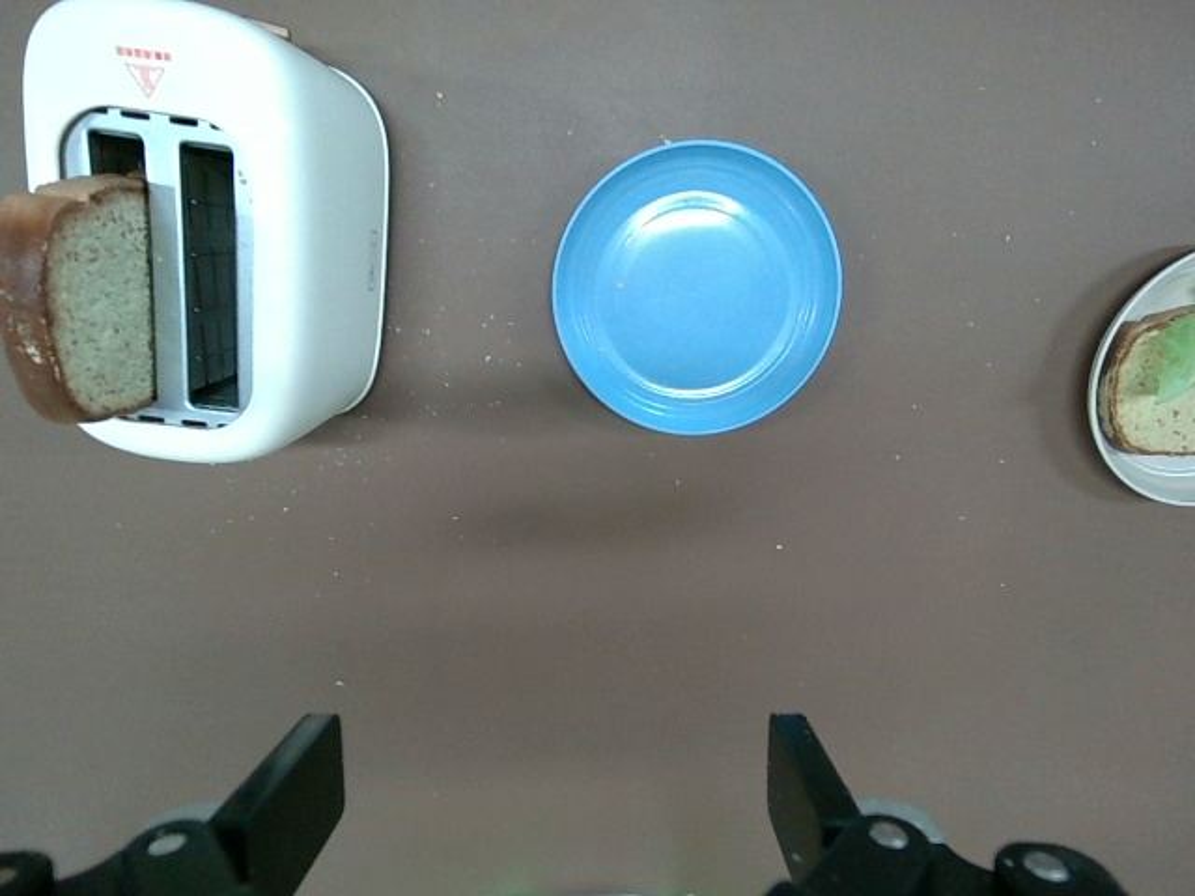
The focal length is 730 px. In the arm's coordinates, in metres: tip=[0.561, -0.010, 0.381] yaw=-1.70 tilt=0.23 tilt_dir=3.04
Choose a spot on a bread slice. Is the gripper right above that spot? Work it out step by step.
Bread slice: at (77, 294)
Going straight down, the gripper lands at: (584, 384)
Offset right in the picture: about -0.210 m
Offset up in the picture: about 0.085 m
Picture right, in the arm's axes = (cos(yaw), sin(yaw)) = (cos(-1.70), sin(-1.70)) = (-0.129, -0.992)
Picture up, in the arm's axes = (-sin(yaw), cos(yaw)) = (0.992, -0.129)
Move = offset right * picture right + offset up * picture up = -0.210 * (-0.129, -0.992) + 0.085 * (0.992, -0.129) = (0.111, 0.197) m
Goal = tip + move = (0.561, -0.010) + (0.111, 0.197) = (0.672, 0.187) m
Distance to move = sqrt(0.111^2 + 0.197^2) = 0.226 m
Lined up (within 0.02 m)? 0.226 >= 0.02, so no
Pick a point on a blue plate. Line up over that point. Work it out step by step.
Blue plate: at (699, 275)
Going straight down, the gripper lands at: (584, 384)
Offset right in the picture: about 0.082 m
Offset up in the picture: about 0.072 m
Picture right, in the arm's axes = (cos(yaw), sin(yaw)) = (cos(-1.70), sin(-1.70)) = (-0.129, -0.992)
Picture up, in the arm's axes = (-sin(yaw), cos(yaw)) = (0.992, -0.129)
Move = offset right * picture right + offset up * picture up = 0.082 * (-0.129, -0.992) + 0.072 * (0.992, -0.129) = (0.061, -0.091) m
Goal = tip + move = (0.561, -0.010) + (0.061, -0.091) = (0.622, -0.101) m
Distance to move = sqrt(0.061^2 + (-0.091)^2) = 0.110 m
Lined up before moving (within 0.02 m)? 0.110 >= 0.02, so no
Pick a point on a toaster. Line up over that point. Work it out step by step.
Toaster: at (254, 140)
Going straight down, the gripper lands at: (584, 384)
Offset right in the picture: about -0.148 m
Offset up in the picture: about 0.149 m
Picture right, in the arm's axes = (cos(yaw), sin(yaw)) = (cos(-1.70), sin(-1.70)) = (-0.129, -0.992)
Picture up, in the arm's axes = (-sin(yaw), cos(yaw)) = (0.992, -0.129)
Move = offset right * picture right + offset up * picture up = -0.148 * (-0.129, -0.992) + 0.149 * (0.992, -0.129) = (0.167, 0.128) m
Goal = tip + move = (0.561, -0.010) + (0.167, 0.128) = (0.728, 0.118) m
Distance to move = sqrt(0.167^2 + 0.128^2) = 0.210 m
Lined up before moving (within 0.02 m)? 0.210 >= 0.02, so no
